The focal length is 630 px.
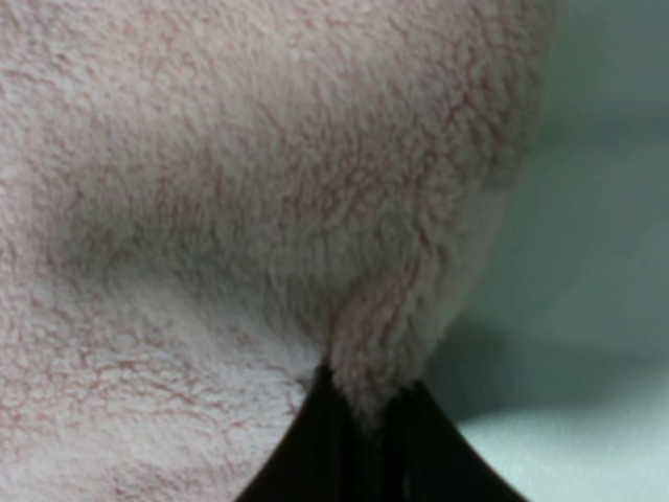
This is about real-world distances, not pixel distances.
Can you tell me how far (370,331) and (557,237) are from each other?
32 millimetres

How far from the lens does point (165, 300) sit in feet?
0.367

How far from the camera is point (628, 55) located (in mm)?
88

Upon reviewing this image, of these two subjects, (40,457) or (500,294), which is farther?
(40,457)

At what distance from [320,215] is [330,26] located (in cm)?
2.8

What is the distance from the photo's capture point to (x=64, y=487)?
13.0 cm

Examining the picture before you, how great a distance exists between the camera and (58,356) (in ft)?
0.388

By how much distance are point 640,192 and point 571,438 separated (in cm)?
4.3

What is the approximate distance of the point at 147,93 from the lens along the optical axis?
0.328 ft

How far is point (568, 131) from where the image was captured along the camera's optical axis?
0.093m

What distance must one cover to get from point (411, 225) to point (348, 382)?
2.6 cm

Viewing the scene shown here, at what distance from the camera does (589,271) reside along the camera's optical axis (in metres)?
0.099

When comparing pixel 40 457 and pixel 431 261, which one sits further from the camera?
pixel 40 457

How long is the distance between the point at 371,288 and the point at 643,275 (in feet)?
0.135

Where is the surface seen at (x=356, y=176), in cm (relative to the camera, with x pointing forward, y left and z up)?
(9.9, -0.4, 1.1)

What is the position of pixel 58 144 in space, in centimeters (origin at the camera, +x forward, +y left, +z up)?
(10.5, 4.5, 1.7)

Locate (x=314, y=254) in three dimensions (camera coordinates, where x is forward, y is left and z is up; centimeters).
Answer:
(10.4, 0.3, -0.1)

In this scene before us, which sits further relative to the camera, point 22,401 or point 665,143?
point 22,401

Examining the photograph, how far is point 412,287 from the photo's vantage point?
101 millimetres

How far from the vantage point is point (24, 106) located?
10.3 cm

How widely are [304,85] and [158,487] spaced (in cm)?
8.4
